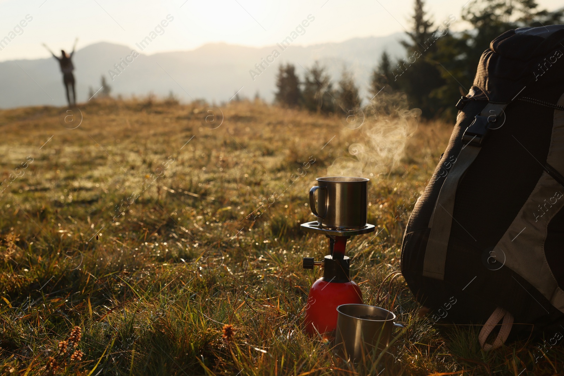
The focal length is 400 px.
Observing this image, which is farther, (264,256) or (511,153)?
(264,256)

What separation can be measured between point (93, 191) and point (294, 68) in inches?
970

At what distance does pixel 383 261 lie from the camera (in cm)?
276

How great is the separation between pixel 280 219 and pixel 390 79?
2270cm

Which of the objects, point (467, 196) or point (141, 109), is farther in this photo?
point (141, 109)

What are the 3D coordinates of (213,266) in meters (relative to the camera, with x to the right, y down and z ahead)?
(-0.49, 0.57, 2.86)

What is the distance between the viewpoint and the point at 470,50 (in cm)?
2214

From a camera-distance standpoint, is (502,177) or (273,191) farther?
(273,191)

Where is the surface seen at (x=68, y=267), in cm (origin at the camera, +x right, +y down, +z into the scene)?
(-145, 54, 268)

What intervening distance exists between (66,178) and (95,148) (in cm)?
287

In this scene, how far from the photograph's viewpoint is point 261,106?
55.3 ft

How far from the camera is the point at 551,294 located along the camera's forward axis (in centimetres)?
168

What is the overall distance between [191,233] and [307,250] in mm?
1215

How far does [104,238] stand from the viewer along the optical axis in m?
3.36

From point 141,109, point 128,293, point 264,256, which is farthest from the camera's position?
point 141,109

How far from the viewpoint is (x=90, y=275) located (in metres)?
2.53

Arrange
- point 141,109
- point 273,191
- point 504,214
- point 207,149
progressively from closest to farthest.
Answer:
point 504,214 → point 273,191 → point 207,149 → point 141,109

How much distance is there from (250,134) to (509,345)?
874 cm

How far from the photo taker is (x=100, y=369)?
174 centimetres

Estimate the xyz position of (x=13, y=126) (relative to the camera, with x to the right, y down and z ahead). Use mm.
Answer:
(-9485, -2183, 13984)

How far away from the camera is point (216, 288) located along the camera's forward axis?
99.5 inches

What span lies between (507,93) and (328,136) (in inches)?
278

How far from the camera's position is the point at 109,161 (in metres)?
7.69
